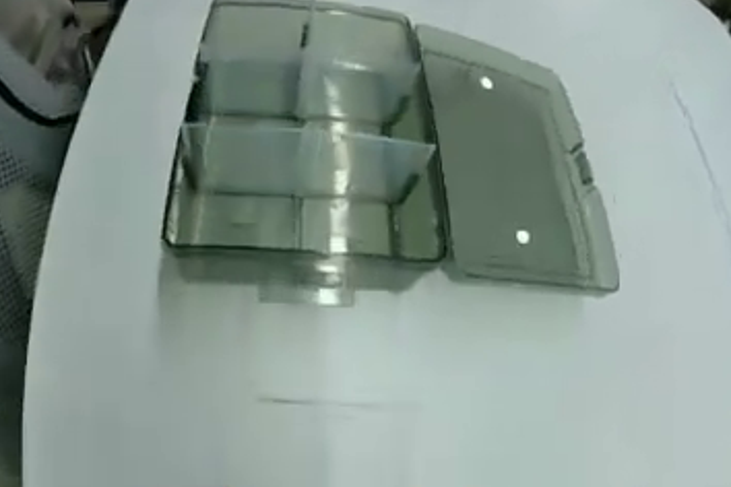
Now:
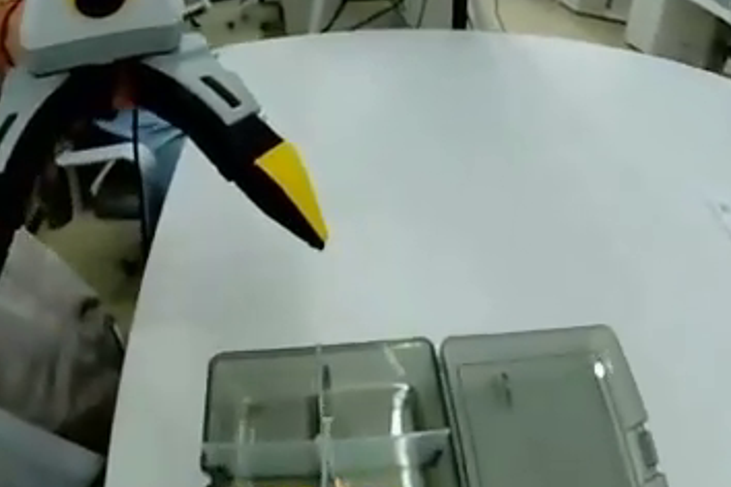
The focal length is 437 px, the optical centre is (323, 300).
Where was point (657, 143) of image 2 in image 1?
[624, 10]
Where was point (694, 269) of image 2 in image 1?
[637, 95]
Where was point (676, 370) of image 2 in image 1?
[610, 146]
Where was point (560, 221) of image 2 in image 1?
[522, 14]
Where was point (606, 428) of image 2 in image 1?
[548, 140]
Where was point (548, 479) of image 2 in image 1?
[497, 154]
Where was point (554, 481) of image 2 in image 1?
[503, 158]
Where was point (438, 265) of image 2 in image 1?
[411, 5]
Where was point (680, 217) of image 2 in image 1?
[631, 59]
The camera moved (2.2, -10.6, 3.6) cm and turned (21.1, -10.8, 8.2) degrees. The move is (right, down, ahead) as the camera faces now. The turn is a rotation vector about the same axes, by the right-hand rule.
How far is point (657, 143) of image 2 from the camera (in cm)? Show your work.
Match in image 1: (624, 10)
Lens distortion: too large to triangulate
Depth ≈ 39.7 cm
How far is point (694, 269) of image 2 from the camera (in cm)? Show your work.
Match in image 1: (637, 95)
Lens distortion: too large to triangulate
Depth ≈ 28.0 cm
